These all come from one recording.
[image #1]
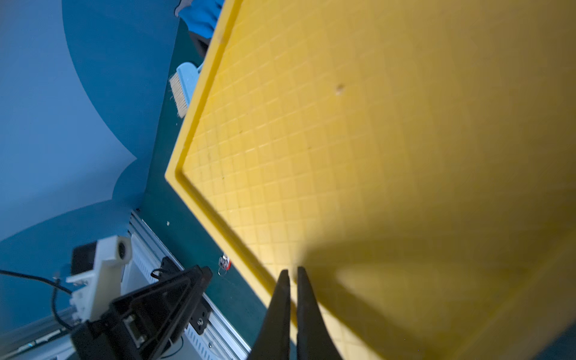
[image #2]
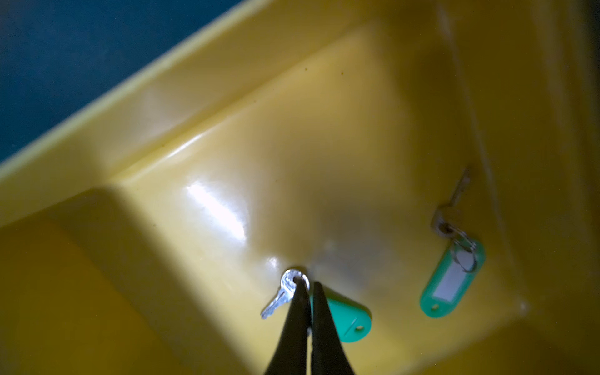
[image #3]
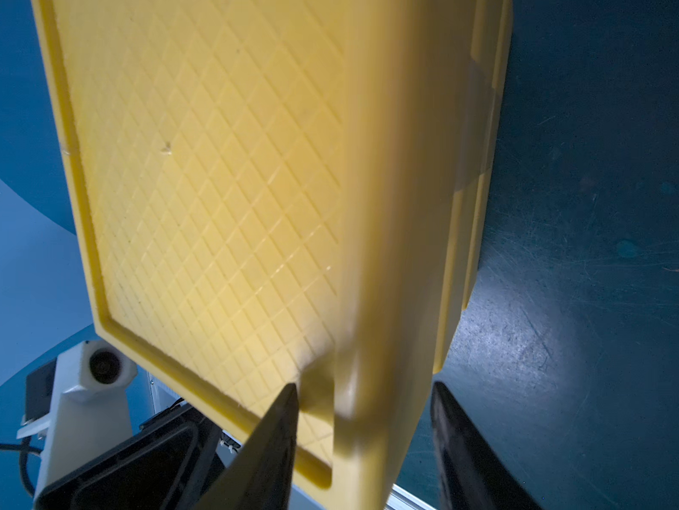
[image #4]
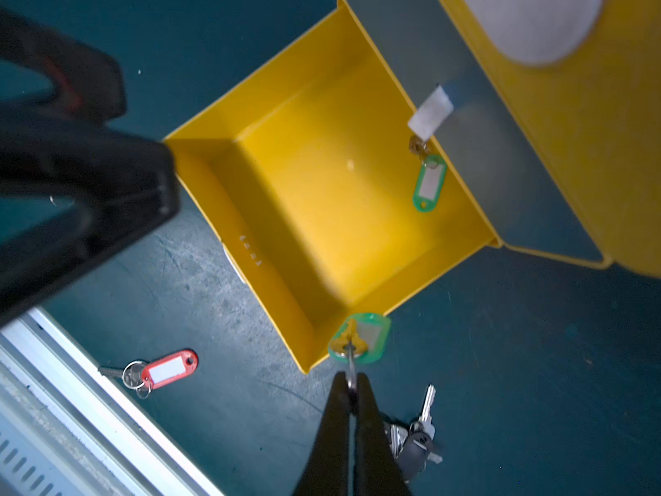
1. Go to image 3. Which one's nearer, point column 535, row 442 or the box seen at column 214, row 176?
That's the box seen at column 214, row 176.
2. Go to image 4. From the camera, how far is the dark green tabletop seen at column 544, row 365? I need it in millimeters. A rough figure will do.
262 millimetres, roughly.
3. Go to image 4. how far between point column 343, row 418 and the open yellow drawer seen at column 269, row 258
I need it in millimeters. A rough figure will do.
~193 millimetres
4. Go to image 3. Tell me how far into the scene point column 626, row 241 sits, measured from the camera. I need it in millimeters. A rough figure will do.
Somewhere near 202 millimetres.
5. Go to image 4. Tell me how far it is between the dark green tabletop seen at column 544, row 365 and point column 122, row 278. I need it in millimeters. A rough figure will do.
It comes to 407 millimetres.
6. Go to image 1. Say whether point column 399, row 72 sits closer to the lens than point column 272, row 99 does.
yep
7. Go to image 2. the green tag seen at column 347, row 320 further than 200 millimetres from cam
nope
